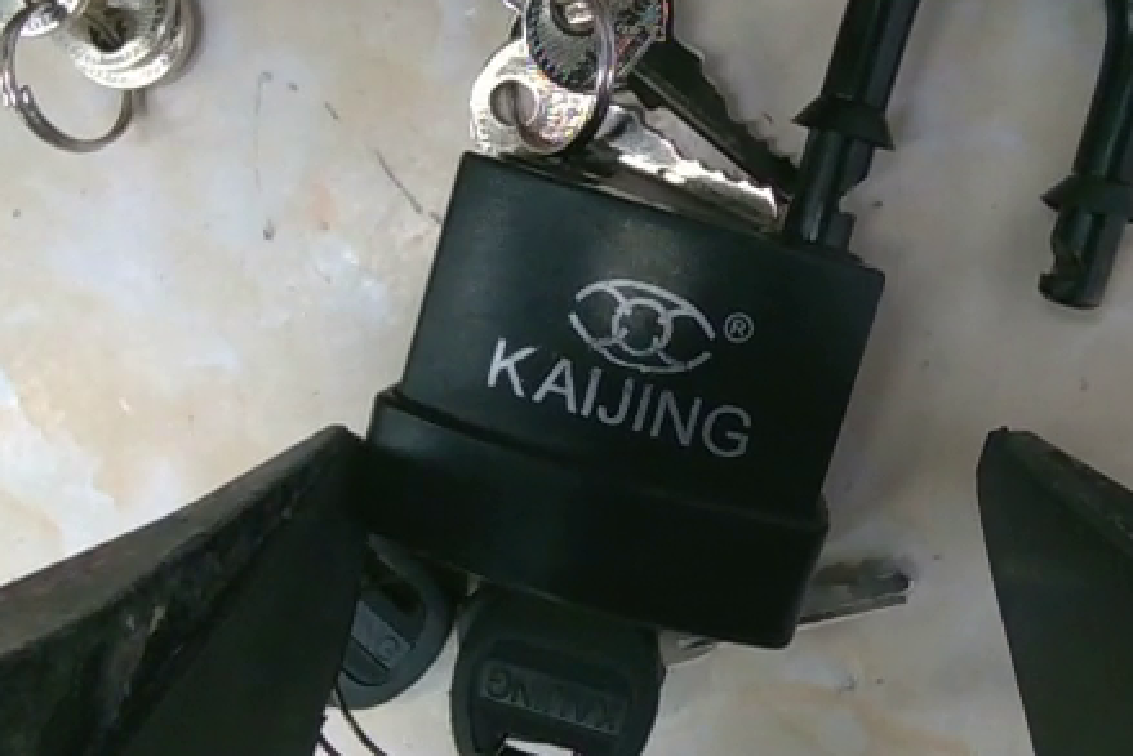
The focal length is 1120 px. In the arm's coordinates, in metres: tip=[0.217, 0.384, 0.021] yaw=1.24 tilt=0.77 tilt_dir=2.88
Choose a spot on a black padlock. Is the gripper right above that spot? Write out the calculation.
Black padlock: pixel (610, 414)
Spot straight below the gripper: (683, 453)
Gap right in the image ~ -0.007 m
Gap up in the image ~ 0.009 m
Image right, in the arm's axes = (cos(yaw), sin(yaw)) = (cos(1.24), sin(1.24)) = (0.325, 0.946)
Image up, in the arm's axes = (-sin(yaw), cos(yaw)) = (-0.946, 0.325)
Move = gap right * image right + gap up * image up = -0.007 * (0.325, 0.946) + 0.009 * (-0.946, 0.325) = (-0.011, -0.004) m
Goal = tip + move = (0.217, 0.384) + (-0.011, -0.004) = (0.206, 0.380) m
Length of the move = sqrt((-0.011)**2 + (-0.004)**2) = 0.012 m
Lined up (within 0.02 m)? 0.012 < 0.02, so yes
